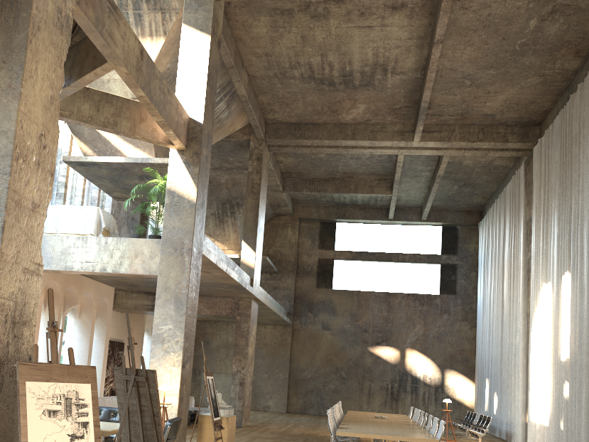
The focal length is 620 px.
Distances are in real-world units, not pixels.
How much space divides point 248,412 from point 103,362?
15.0ft

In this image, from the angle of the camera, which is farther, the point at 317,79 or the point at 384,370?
the point at 384,370

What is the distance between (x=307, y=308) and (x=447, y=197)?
25.1 ft

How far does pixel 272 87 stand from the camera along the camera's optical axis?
17575 mm

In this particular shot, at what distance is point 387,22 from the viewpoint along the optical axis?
14.3 metres

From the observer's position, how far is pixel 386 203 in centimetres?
2764

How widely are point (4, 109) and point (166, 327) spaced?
6994mm

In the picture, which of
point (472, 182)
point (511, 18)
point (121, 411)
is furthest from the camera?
point (472, 182)

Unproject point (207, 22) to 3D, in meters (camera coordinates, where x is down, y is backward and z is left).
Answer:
(-3.83, -12.65, 1.71)

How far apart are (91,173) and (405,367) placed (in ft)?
54.8

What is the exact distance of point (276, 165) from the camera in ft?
75.7

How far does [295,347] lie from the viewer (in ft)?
89.9

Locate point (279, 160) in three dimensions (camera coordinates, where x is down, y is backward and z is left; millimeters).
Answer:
(-2160, -23221, 553)

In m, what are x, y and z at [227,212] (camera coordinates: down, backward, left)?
(-0.34, -24.98, 2.66)

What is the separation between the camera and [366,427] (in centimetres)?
1104

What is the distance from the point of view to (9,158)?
4.68m

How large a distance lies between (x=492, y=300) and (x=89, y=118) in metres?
16.7

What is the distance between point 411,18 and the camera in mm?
14113

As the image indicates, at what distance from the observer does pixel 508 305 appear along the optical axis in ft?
67.3

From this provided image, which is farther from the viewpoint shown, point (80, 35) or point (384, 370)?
point (384, 370)

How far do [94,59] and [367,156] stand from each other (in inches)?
557

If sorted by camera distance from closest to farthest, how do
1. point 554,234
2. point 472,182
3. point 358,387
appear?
1. point 554,234
2. point 472,182
3. point 358,387

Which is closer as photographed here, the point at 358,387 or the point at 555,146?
the point at 555,146
